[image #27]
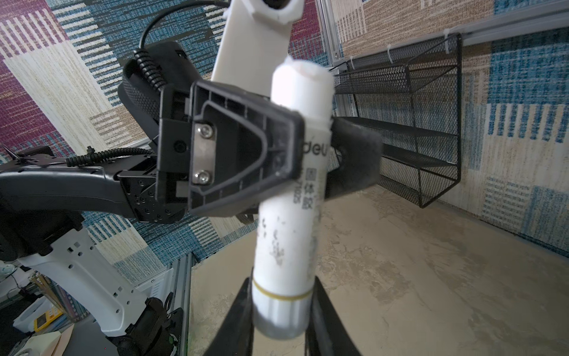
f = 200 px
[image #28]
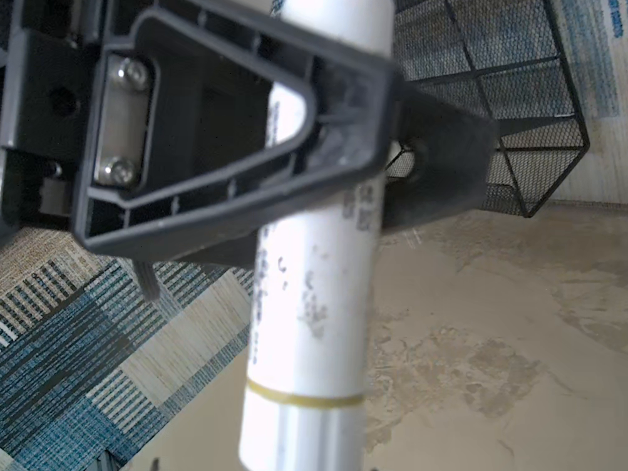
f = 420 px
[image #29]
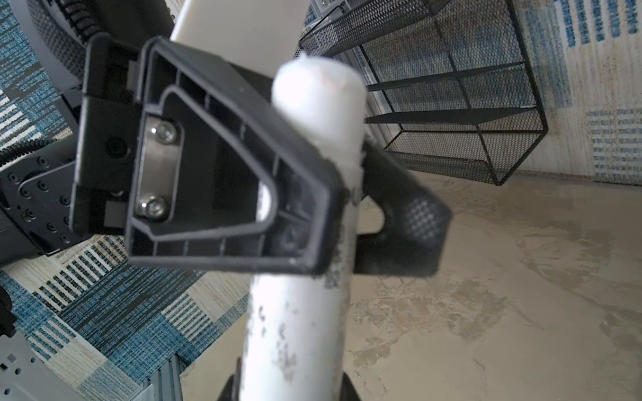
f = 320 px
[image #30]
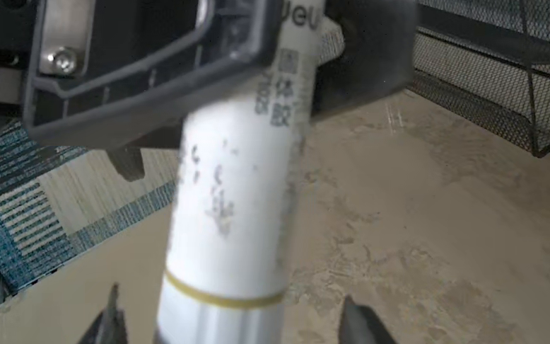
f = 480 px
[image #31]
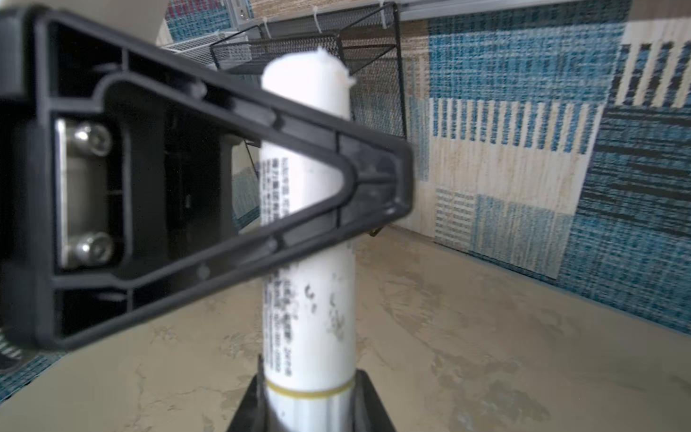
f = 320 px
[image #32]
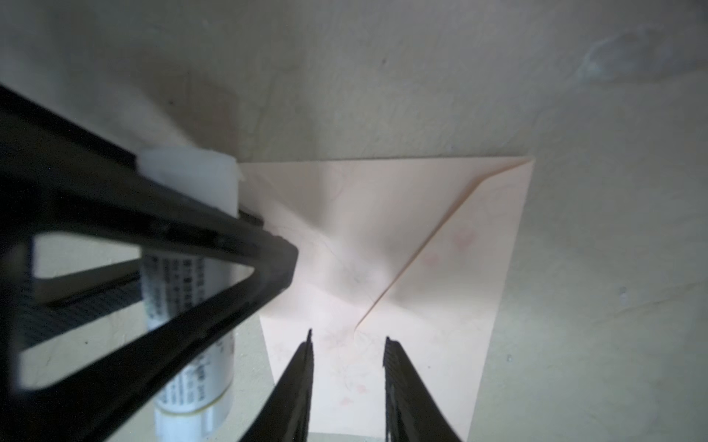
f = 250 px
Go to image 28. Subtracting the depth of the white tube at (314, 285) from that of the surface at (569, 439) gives 30.3 cm.
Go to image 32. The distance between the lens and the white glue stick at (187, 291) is 6.7 cm.
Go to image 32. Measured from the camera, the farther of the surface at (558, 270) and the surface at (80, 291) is the surface at (558, 270).
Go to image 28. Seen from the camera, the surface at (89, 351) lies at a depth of 66.7 cm.
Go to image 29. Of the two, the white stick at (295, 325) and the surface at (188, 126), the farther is the surface at (188, 126).
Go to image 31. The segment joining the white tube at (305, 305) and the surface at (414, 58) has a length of 51.2 cm.
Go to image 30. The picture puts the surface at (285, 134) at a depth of 8.7 cm.
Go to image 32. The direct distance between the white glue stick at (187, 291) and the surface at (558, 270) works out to 13.3 cm.
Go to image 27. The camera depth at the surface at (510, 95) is 35.7 cm.
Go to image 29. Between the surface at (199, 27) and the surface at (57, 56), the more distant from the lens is the surface at (57, 56).
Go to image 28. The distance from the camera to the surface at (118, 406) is 70.2 cm.
